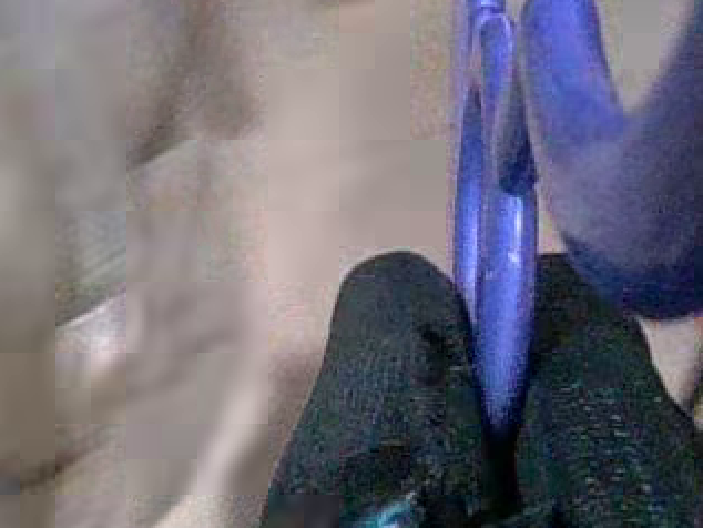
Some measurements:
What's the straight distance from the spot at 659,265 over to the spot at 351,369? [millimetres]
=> ~25 mm
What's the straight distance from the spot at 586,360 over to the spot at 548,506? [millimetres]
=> ~13 mm
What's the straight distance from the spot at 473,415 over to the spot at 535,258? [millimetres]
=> ~17 mm
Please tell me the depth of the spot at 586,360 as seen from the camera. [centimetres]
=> ~7.0 cm
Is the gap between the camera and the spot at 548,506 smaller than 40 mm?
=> No
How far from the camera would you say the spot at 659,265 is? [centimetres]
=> ~6.0 cm
